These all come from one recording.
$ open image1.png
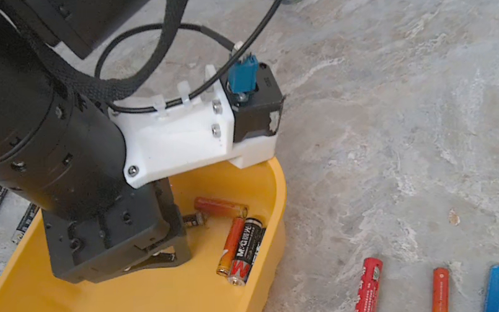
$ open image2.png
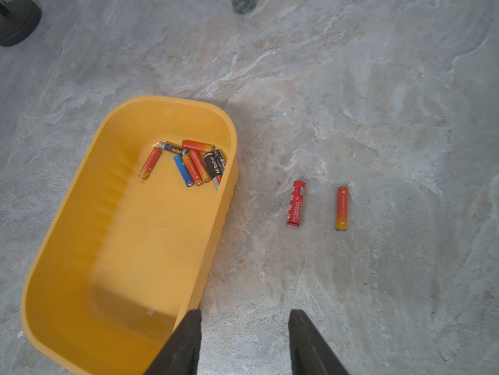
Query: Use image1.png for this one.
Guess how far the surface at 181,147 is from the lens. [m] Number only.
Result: 0.244
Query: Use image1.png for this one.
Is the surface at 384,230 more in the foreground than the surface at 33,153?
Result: No.
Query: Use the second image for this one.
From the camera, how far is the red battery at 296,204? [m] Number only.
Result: 0.229
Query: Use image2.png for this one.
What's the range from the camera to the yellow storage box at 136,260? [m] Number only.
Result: 0.250
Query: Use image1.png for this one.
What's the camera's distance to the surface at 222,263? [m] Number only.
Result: 0.307
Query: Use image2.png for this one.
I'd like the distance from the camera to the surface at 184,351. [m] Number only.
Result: 0.067
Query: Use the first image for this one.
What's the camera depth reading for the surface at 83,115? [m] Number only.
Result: 0.219
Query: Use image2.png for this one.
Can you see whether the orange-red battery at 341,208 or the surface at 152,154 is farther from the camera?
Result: surface at 152,154
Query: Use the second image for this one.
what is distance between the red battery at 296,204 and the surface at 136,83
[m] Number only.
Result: 0.324
